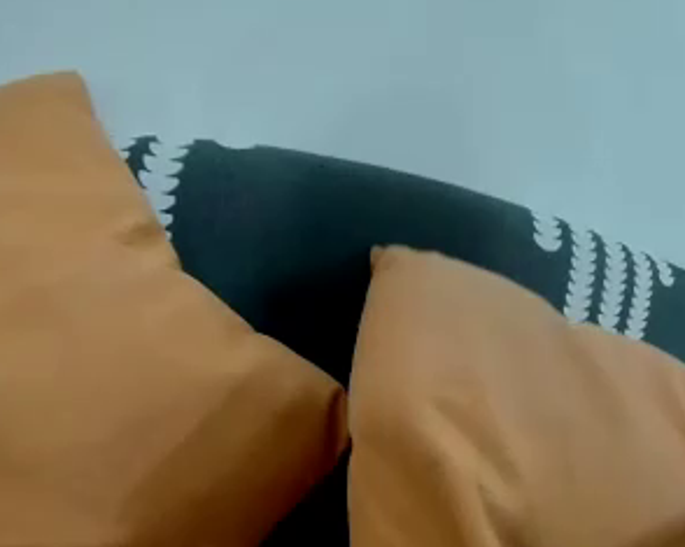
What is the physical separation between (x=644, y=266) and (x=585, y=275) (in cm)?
13.0

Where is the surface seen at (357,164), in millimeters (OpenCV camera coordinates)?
(12, -119, 410)

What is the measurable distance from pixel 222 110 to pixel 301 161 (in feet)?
0.348

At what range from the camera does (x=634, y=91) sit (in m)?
0.374

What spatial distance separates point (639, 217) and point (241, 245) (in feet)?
1.757

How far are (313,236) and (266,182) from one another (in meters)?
0.079

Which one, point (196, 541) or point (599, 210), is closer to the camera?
point (196, 541)

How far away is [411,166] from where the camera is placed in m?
0.421

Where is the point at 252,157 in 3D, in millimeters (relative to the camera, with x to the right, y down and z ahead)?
(-99, -125, 418)

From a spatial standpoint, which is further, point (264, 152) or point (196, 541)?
point (264, 152)

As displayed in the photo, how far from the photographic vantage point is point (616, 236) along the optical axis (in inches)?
16.92

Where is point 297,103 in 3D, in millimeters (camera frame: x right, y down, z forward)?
(-57, -183, 411)

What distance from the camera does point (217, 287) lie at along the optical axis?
14.99 inches

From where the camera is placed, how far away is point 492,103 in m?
0.397

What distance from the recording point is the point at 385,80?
0.398 metres

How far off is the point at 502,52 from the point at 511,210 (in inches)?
7.53

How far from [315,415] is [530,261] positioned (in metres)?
0.309

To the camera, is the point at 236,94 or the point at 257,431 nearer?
the point at 257,431

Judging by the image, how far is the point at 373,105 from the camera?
1.334 ft

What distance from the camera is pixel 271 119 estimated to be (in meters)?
0.416

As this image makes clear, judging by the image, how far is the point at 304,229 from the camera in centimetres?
38.3
